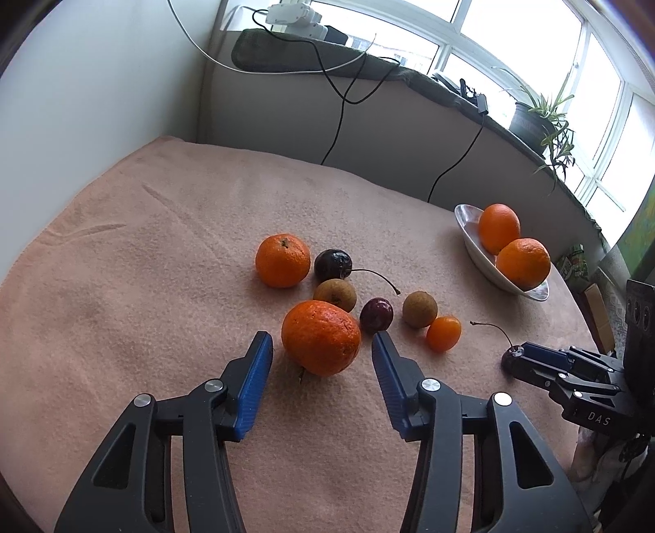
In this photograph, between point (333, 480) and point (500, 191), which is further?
point (500, 191)

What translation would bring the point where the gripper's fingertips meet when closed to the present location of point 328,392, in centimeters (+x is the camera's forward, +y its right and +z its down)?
(-0.5, 0.3, 3.0)

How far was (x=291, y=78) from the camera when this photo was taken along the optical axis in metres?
0.343

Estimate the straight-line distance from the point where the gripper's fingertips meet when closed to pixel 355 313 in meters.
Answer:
0.049

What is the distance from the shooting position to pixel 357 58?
12.24 inches

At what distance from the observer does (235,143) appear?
43.0 cm

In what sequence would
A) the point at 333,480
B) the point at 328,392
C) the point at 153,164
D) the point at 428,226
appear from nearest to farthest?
the point at 333,480, the point at 328,392, the point at 153,164, the point at 428,226

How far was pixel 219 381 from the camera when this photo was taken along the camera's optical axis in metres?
0.073

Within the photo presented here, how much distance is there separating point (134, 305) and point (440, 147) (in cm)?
53.8

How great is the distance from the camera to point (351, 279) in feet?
0.637

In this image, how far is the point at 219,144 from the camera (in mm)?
430

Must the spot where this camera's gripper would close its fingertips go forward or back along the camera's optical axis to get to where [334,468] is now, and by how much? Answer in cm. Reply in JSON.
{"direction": "back", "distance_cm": 3.5}

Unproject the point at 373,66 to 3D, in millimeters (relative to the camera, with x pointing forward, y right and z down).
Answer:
(323, 90, -359)

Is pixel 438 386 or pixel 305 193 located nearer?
pixel 438 386

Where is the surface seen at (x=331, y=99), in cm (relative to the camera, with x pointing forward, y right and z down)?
(37.0, 1.6, -30.5)

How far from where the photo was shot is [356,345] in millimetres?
117

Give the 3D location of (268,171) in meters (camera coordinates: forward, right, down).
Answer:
(0.277, -0.064, -0.119)

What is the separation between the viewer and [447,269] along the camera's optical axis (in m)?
0.246

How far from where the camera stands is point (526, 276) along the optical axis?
210mm

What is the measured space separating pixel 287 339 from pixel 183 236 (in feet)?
0.407

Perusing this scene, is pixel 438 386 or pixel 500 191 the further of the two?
pixel 500 191

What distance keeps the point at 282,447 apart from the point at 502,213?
35.5 centimetres

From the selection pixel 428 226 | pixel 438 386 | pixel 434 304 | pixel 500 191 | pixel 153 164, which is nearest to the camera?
pixel 438 386

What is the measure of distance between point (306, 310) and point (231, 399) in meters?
0.059

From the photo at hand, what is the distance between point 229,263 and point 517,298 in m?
0.339

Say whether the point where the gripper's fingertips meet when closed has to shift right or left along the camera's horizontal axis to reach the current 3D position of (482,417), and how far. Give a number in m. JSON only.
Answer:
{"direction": "right", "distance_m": 0.051}

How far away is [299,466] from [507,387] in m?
0.179
